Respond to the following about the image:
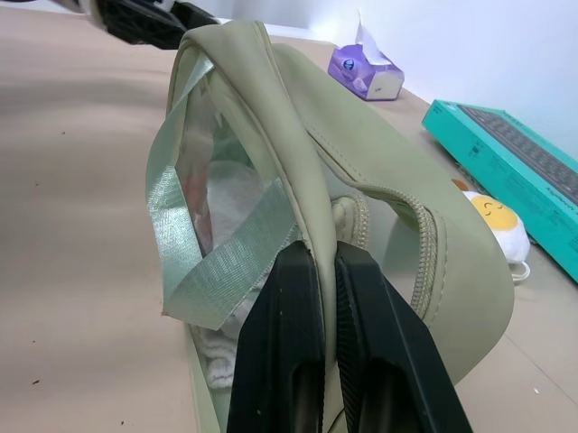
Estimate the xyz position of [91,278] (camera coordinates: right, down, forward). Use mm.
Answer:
(-132, 43, 244)

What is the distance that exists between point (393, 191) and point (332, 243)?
0.031 metres

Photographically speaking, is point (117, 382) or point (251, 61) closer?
point (251, 61)

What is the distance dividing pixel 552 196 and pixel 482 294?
363 millimetres

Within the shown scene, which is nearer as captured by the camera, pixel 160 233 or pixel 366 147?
pixel 366 147

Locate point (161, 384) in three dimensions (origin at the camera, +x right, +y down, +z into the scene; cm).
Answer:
(-7.0, 9.7, 20.3)

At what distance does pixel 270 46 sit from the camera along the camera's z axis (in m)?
0.136

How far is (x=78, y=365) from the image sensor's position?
0.655ft

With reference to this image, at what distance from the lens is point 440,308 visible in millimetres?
89

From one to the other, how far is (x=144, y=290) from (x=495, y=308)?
0.216m

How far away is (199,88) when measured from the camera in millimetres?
154

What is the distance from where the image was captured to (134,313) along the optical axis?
0.232 m

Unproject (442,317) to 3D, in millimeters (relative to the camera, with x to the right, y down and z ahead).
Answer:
(40, 26, 89)

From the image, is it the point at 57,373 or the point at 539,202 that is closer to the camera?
the point at 57,373

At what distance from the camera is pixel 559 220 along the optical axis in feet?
1.172

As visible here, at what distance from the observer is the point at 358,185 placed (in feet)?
0.381

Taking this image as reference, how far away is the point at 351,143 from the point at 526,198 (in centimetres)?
35.3

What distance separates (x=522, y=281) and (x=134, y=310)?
341 millimetres

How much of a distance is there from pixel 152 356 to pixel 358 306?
186mm

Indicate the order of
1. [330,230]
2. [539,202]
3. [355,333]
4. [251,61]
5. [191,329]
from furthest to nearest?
[539,202] > [191,329] > [251,61] > [330,230] > [355,333]

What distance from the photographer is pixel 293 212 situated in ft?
0.324

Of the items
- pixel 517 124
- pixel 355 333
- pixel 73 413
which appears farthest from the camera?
pixel 517 124

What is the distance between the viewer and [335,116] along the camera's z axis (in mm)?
140
